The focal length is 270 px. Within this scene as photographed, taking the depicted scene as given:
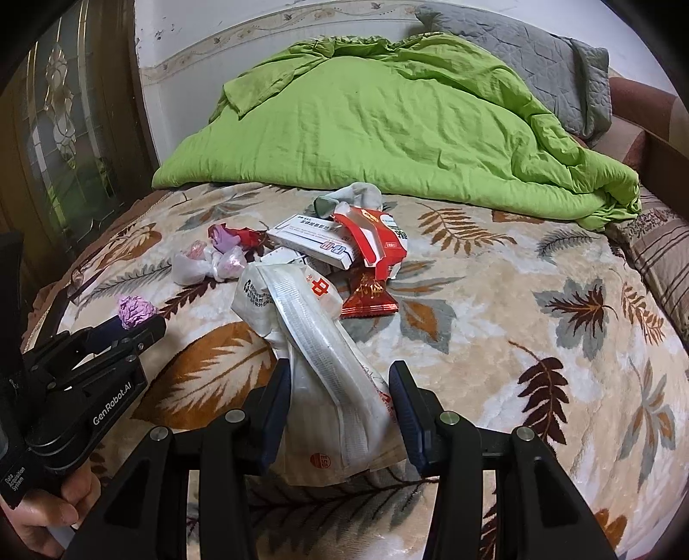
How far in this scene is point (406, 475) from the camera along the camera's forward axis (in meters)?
0.137

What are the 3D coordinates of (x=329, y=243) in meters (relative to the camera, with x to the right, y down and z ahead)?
(-0.010, -0.053, 0.256)

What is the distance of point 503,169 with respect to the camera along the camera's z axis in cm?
44.1

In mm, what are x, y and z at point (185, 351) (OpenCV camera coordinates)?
(-146, 51, 217)

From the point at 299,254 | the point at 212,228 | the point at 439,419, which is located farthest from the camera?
the point at 212,228

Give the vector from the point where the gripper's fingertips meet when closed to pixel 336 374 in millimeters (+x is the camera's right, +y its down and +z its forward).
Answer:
(-3, -6, -26)

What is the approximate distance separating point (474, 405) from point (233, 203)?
49.4 centimetres

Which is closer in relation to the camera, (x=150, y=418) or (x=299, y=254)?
(x=150, y=418)

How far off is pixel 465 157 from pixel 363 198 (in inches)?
10.95

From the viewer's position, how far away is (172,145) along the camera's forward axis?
0.890 metres

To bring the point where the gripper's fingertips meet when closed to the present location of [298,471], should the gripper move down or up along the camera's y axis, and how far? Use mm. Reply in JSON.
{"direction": "down", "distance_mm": 41}

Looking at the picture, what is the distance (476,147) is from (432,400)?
0.573 m

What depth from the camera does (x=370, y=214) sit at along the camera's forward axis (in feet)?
0.890

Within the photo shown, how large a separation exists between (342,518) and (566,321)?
0.949 feet

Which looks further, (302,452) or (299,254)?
(299,254)

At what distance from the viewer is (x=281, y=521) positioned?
0.117m

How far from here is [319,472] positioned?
97 millimetres

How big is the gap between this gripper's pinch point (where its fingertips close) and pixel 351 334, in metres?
0.102

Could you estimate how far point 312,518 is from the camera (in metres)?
0.119

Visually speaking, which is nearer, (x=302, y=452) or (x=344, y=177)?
(x=302, y=452)

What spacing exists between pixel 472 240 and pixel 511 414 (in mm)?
246

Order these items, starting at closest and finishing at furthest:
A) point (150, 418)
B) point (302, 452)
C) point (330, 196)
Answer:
point (302, 452) → point (150, 418) → point (330, 196)

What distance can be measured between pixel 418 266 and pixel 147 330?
0.277m

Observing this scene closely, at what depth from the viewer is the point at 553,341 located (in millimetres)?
197

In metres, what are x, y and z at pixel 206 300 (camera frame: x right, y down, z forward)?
(-0.150, 0.004, 0.271)

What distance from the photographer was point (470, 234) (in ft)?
1.132

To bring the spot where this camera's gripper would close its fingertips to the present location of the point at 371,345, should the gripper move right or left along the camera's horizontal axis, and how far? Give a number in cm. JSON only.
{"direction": "right", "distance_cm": 2.6}
